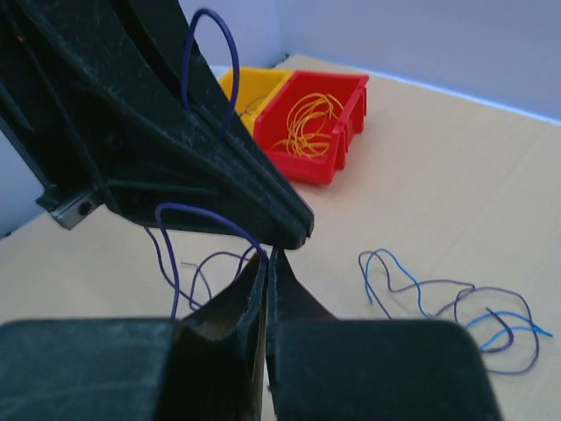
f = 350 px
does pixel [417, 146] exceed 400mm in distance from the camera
yes

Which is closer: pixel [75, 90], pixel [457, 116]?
pixel [75, 90]

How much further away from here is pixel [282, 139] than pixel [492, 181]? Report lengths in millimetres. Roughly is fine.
104

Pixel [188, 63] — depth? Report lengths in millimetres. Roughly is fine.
122

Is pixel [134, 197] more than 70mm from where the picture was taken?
yes

